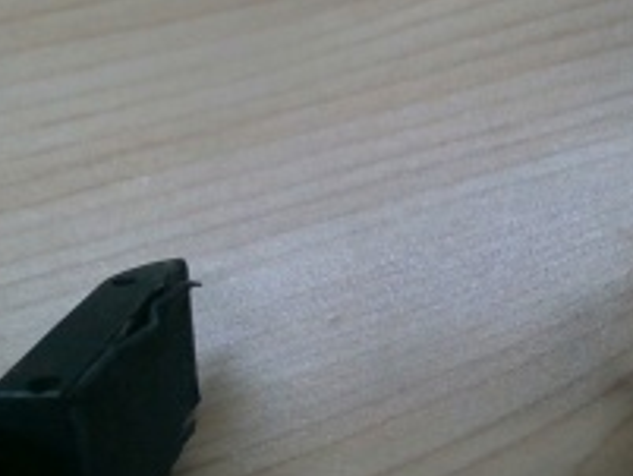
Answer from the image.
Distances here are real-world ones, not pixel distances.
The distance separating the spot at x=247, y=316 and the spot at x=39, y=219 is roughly 4.3 cm.
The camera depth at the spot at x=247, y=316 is 11.5 cm.
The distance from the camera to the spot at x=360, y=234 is 12.1 cm.
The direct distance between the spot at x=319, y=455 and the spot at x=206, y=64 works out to 8.1 cm.
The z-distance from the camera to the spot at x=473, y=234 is 12.0 cm.
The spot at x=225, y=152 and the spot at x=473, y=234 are 4.9 cm apart.
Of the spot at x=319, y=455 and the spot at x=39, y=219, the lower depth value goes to the spot at x=319, y=455.
